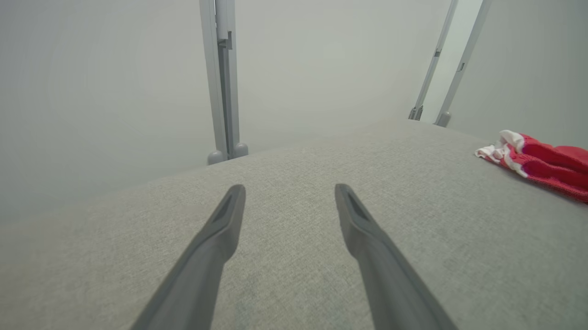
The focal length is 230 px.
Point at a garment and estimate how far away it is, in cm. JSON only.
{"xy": [537, 162], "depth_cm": 27.7}
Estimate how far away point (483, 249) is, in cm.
18.3
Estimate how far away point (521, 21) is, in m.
0.727
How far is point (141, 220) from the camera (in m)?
0.193
